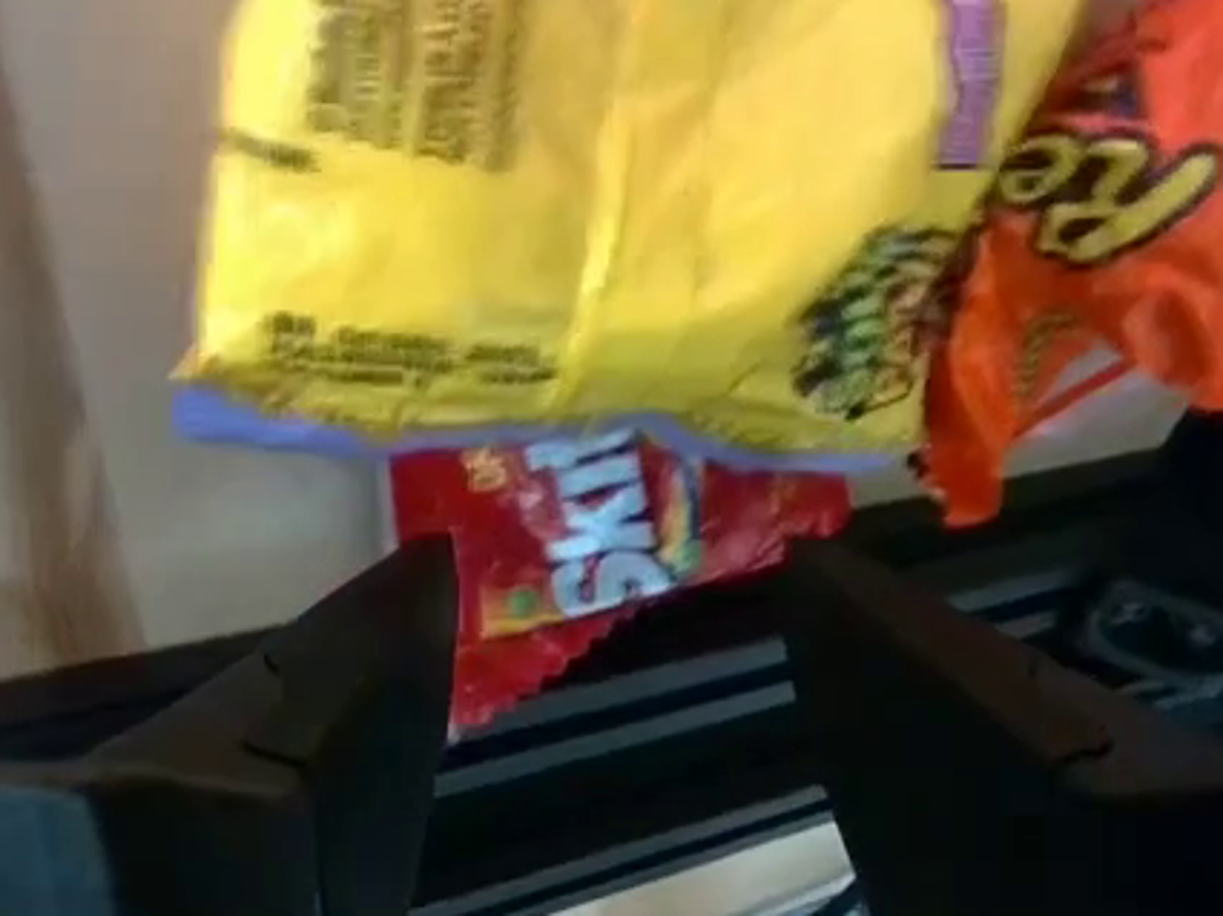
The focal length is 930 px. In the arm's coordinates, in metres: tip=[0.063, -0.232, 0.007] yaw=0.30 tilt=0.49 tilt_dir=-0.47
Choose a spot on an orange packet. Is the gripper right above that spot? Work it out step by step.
Orange packet: at (1158, 199)
Spot straight below the gripper: (606, 540)
Gap right in the image ≈ 0.052 m
Gap up in the image ≈ 0.043 m
Image right, in the arm's axes = (cos(yaw), sin(yaw)) = (cos(0.30), sin(0.30)) = (0.955, 0.296)
Image up, in the arm's axes = (-sin(yaw), cos(yaw)) = (-0.296, 0.955)
Move = gap right × image right + gap up × image up = 0.052 × (0.955, 0.296) + 0.043 × (-0.296, 0.955) = (0.037, 0.056) m
New position = tip + move = (0.063, -0.232) + (0.037, 0.056) = (0.100, -0.176) m
Distance to move = √(0.037² + 0.056²) = 0.067 m
Lined up (within 0.02 m)? 0.067 ≥ 0.02, so no
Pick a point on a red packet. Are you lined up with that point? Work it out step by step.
Red packet: at (612, 555)
Spot straight below the gripper: (606, 540)
Gap right in the image ≈ 0.001 m
Gap up in the image ≈ -0.003 m
Image right, in the arm's axes = (cos(yaw), sin(yaw)) = (cos(0.30), sin(0.30)) = (0.955, 0.296)
Image up, in the arm's axes = (-sin(yaw), cos(yaw)) = (-0.296, 0.955)
Move = gap right × image right + gap up × image up = 0.001 × (0.955, 0.296) + (-0.003) × (-0.296, 0.955) = (0.002, -0.003) m
New position = tip + move = (0.063, -0.232) + (0.002, -0.003) = (0.065, -0.235) m
Distance to move = √(0.002² + (-0.003)²) = 0.004 m
Lined up (within 0.02 m)? 0.004 < 0.02, so yes
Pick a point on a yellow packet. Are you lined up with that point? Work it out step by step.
Yellow packet: at (598, 156)
Spot straight below the gripper: (606, 540)
Gap right in the image ≈ -0.005 m
Gap up in the image ≈ 0.053 m
Image right, in the arm's axes = (cos(yaw), sin(yaw)) = (cos(0.30), sin(0.30)) = (0.955, 0.296)
Image up, in the arm's axes = (-sin(yaw), cos(yaw)) = (-0.296, 0.955)
Move = gap right × image right + gap up × image up = -0.005 × (0.955, 0.296) + 0.053 × (-0.296, 0.955) = (-0.020, 0.049) m
New position = tip + move = (0.063, -0.232) + (-0.020, 0.049) = (0.043, -0.183) m
Distance to move = √((-0.020)² + 0.049²) = 0.053 m
Lined up (within 0.02 m)? 0.053 ≥ 0.02, so no
